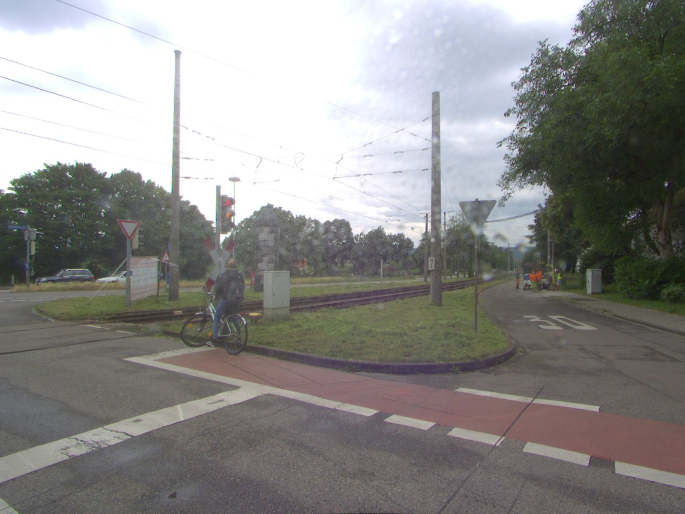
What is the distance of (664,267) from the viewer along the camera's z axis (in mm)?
18199

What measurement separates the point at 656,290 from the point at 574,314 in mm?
5901

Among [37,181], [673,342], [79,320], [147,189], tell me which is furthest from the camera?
[147,189]

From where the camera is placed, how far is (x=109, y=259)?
2054 inches

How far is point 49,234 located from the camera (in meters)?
49.9

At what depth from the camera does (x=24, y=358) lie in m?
7.40

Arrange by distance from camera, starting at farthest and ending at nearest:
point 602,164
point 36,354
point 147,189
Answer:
point 147,189 → point 602,164 → point 36,354

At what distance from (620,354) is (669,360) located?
0.77m

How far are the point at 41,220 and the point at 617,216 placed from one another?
54512 mm

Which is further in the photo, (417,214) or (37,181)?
(37,181)

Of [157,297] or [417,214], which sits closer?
[157,297]

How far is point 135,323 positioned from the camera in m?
13.6

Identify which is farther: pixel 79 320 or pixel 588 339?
pixel 79 320

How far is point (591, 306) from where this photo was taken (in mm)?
18234

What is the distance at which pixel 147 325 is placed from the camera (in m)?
11.8

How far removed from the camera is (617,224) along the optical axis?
69.7 feet

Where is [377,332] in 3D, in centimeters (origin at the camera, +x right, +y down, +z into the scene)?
(78, 158, 914)

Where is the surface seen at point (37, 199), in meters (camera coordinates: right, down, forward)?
(-32.38, -5.81, 46.86)

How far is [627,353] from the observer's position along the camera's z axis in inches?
315

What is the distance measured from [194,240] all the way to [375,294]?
3766 cm

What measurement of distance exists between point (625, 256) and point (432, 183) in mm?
16960

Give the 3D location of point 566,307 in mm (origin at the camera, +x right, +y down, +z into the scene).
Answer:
(10451, 2250, 19006)

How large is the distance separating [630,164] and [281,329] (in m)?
18.4
